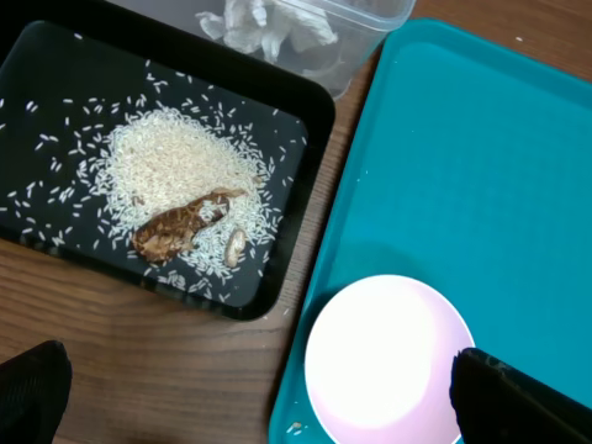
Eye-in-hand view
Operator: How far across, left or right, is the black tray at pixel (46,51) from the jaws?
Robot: Just about 6.8 in to the left.
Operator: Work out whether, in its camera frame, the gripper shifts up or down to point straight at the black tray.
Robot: Nudge it up.
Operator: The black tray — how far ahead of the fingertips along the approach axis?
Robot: Around 10.7 in forward.
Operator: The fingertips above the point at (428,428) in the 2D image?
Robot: Yes.
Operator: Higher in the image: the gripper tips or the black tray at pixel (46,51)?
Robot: The black tray at pixel (46,51) is higher in the image.
